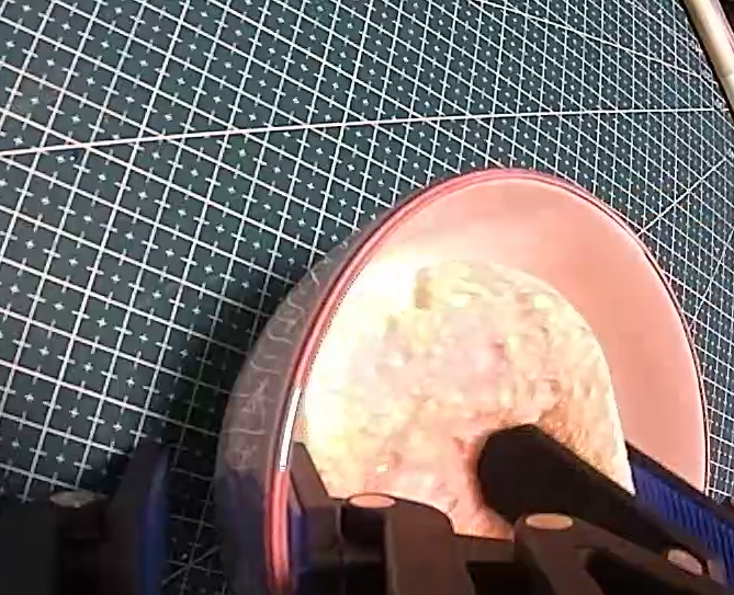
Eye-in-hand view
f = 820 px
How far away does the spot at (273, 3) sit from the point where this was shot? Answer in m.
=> Somewhere near 0.202 meters.
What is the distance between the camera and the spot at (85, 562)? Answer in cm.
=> 9.3 centimeters or so.
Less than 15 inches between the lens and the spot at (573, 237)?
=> yes
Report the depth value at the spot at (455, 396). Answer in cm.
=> That's 16.2 centimeters.
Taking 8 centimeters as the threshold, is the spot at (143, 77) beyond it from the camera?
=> yes
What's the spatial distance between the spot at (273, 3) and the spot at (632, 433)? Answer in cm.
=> That's roughly 13.9 centimeters.
